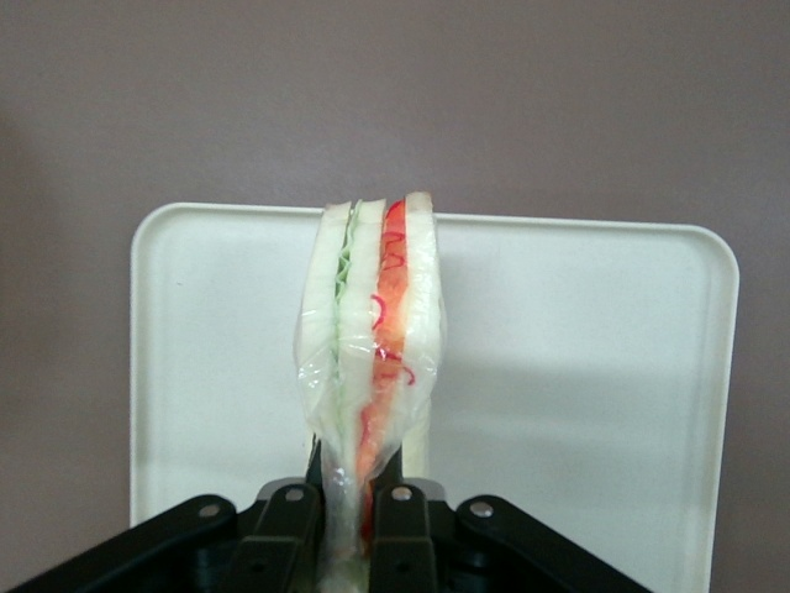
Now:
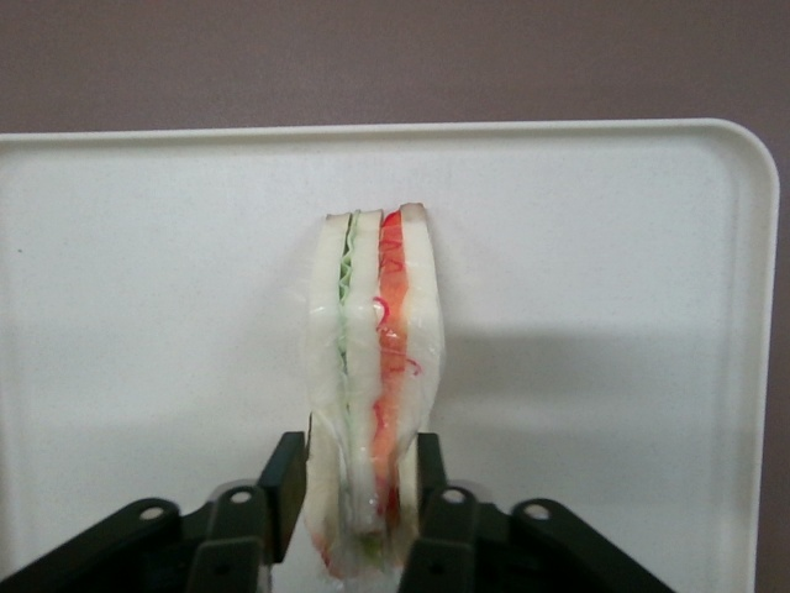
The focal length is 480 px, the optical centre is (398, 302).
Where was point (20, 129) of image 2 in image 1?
[193, 196]
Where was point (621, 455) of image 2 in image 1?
[614, 467]
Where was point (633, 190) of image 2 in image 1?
[633, 271]
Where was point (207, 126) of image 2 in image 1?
[327, 203]
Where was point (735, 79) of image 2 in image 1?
[710, 197]
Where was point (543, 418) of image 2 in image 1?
[557, 434]
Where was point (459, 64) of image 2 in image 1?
[512, 172]
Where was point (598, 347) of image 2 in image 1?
[601, 385]
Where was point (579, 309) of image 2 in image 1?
[588, 355]
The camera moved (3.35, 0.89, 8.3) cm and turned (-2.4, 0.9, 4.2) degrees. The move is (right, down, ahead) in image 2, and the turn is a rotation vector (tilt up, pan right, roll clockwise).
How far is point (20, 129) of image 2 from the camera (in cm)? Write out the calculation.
In image 1: (193, 196)
Lens distortion: small
Without the rotation = (193, 196) rotated by (2.4, -0.9, -4.2) degrees = (174, 190)
Disparity in x = 174 − 20 = 154 px
Pixels from centre = 174 − 398 = -224 px
Depth = (focal length × move right − pixels from centre × move ahead) ÷ disparity = (480 × 3.35 − (-224) × 8.3) ÷ 154 = (1608 − (-1859.2)) ÷ 154 = 3467.2 ÷ 154 = 22.5 cm
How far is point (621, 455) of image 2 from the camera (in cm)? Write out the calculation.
In image 1: (614, 467)
Lens distortion: small
Without the rotation = (614, 467) rotated by (2.4, -0.9, -4.2) degrees = (613, 428)
Disparity in y = 428 − 455 = -27 px
Pixels from centre = 428 − 302 = 126 px
Depth = (focal length × move down − pixels from centre × move ahead) ÷ disparity = (480 × 0.89 − 126 × 8.3) ÷ (-27) = (427.2 − 1045.8) ÷ (-27) = -618.6 ÷ (-27) = 22.9 cm
